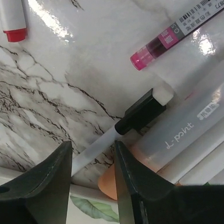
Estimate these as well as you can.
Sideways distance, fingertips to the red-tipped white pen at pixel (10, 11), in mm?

43 mm to the left

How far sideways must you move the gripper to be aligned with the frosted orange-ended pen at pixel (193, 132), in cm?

5.9 cm to the right

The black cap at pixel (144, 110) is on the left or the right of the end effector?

Right

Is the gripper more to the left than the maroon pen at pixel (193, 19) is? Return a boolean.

True

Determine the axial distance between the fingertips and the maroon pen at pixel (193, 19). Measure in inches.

0.9 in

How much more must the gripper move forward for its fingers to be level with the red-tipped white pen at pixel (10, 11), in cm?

4.0 cm

